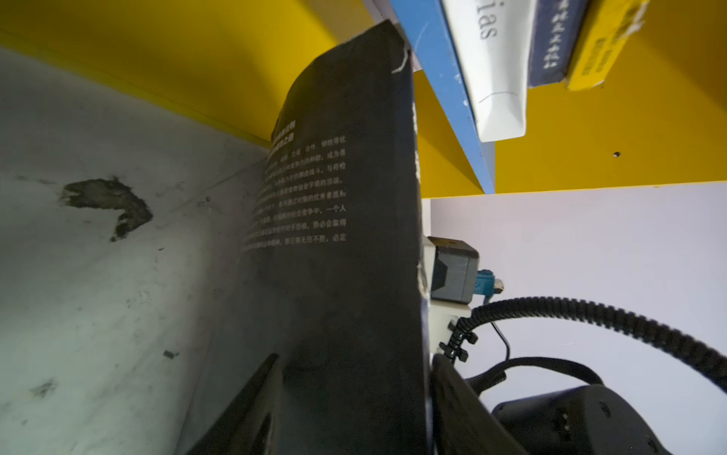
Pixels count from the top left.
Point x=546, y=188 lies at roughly 33.0 cm from the camera.
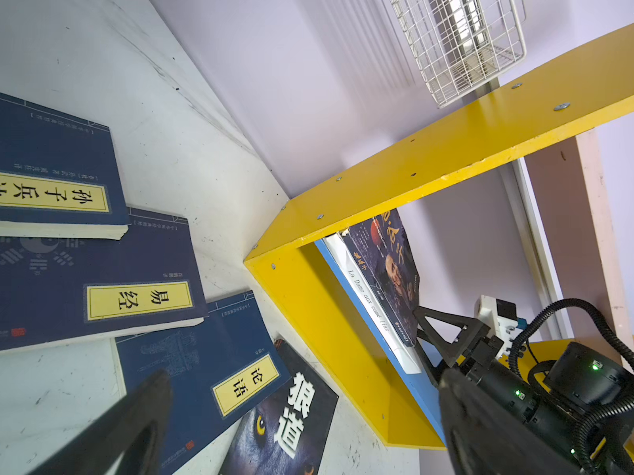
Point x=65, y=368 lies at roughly 22.0 cm from the camera.
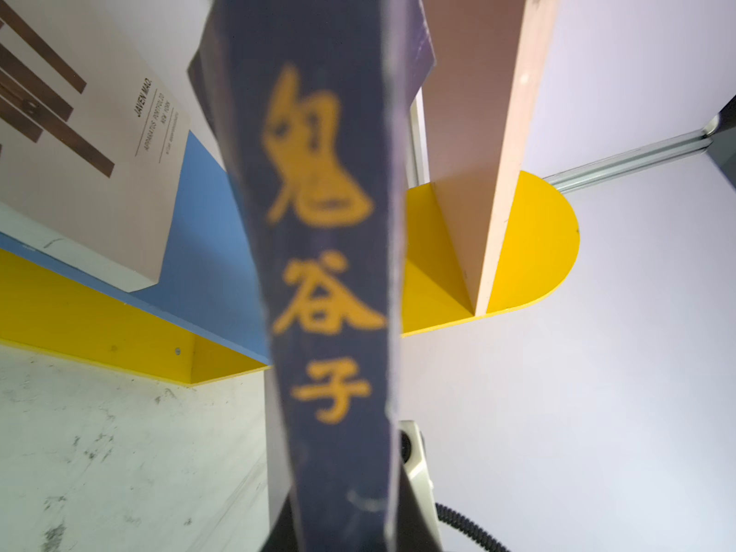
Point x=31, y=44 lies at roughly 15.8 cm from the camera.
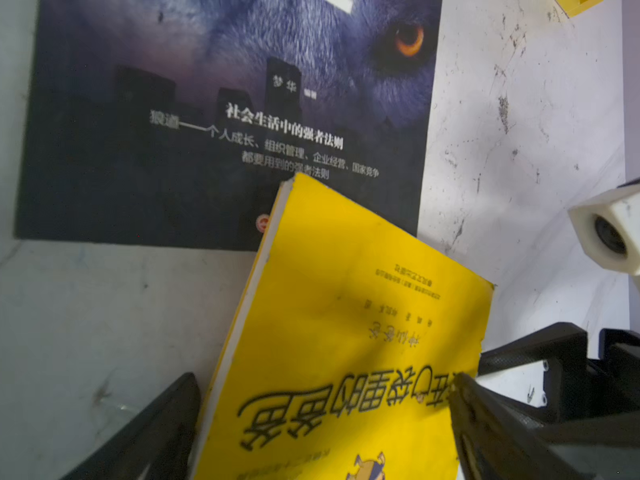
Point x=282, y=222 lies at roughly 8.4 cm from the camera.
